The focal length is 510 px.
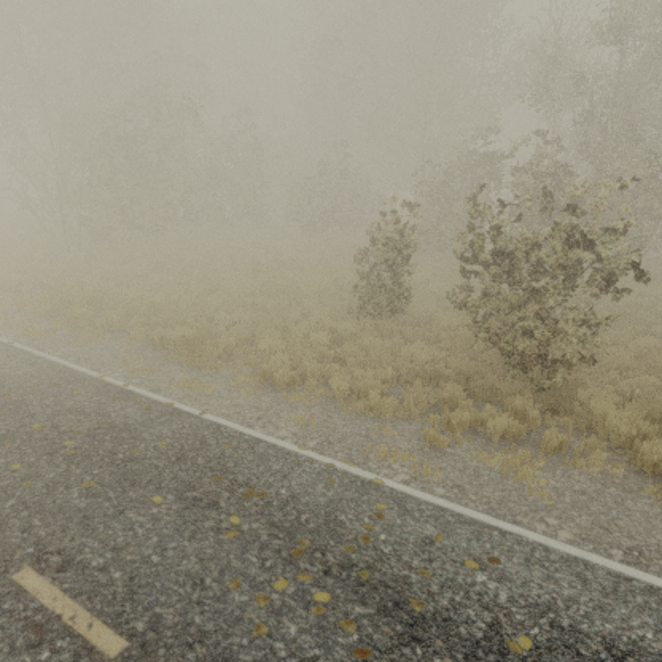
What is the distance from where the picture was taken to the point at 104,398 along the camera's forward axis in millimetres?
8327

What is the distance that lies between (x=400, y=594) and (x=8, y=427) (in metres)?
6.06

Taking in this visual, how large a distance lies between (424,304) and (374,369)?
4222 millimetres

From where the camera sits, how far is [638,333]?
13.3m

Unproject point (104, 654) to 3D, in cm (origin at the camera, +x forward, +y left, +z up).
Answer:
(385, 185, -265)

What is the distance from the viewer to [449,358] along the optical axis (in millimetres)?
11086

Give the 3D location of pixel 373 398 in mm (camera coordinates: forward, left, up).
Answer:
(8788, -691, -1184)

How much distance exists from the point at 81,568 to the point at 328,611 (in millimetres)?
2443

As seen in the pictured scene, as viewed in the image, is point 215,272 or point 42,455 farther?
point 215,272

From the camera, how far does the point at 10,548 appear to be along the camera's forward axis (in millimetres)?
4851

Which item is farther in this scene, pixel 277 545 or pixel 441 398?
pixel 441 398

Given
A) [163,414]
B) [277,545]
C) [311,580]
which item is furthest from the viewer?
[163,414]

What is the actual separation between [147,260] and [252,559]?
53.3 ft

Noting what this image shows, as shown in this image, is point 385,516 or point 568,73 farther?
point 568,73

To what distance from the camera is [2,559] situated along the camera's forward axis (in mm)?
4701

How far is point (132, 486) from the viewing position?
19.7ft

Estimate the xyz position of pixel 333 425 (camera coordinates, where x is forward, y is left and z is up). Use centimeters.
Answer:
(828, -1, -157)

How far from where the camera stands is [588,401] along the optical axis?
8.51m

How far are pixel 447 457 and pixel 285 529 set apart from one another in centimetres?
303

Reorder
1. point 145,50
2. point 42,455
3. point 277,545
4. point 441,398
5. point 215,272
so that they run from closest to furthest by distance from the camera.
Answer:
point 277,545, point 42,455, point 441,398, point 215,272, point 145,50

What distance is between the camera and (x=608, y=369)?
10.8m

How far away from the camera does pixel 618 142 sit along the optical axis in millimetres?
18094
